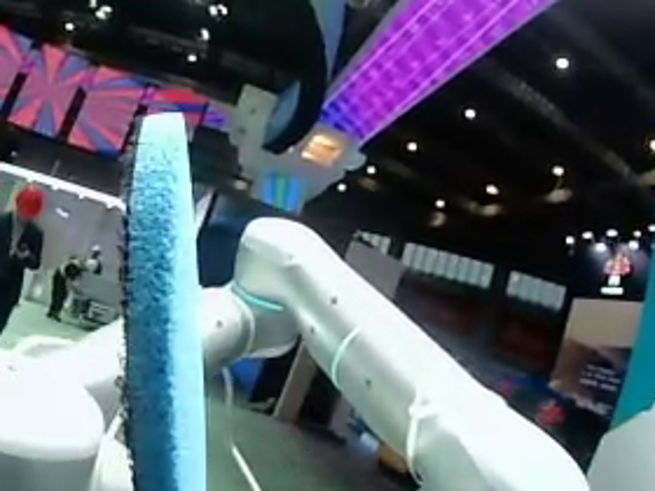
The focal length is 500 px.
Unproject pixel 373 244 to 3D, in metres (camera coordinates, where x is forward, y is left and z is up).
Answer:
(6.746, -0.621, 0.027)

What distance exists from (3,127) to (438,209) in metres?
6.40

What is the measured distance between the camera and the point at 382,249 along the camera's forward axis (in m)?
6.72

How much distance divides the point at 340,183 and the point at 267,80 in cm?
175.3

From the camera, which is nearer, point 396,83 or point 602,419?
point 602,419

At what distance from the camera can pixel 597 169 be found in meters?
5.65

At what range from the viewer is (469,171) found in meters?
6.88

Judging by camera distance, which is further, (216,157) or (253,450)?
(216,157)

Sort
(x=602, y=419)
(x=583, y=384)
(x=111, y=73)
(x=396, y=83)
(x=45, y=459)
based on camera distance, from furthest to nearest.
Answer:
(x=111, y=73) → (x=396, y=83) → (x=583, y=384) → (x=602, y=419) → (x=45, y=459)

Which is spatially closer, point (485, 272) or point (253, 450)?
point (253, 450)

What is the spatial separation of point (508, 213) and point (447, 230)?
930mm

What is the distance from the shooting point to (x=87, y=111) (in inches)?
256.78

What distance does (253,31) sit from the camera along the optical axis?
5.77 metres

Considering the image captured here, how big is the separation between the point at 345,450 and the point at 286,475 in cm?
171.4

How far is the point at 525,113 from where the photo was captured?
549.8 cm

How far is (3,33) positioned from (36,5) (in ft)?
2.55

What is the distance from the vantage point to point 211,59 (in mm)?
6578

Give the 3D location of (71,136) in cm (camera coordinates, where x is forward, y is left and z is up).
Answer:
(642.3, 358.9, 172.5)

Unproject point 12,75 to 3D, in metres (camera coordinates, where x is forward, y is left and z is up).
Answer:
(5.985, 4.391, 2.764)

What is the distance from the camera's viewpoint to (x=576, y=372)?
4873 mm

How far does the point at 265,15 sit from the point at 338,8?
112.6cm

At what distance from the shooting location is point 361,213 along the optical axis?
686.5 centimetres

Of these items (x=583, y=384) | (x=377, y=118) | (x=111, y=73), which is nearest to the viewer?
(x=583, y=384)
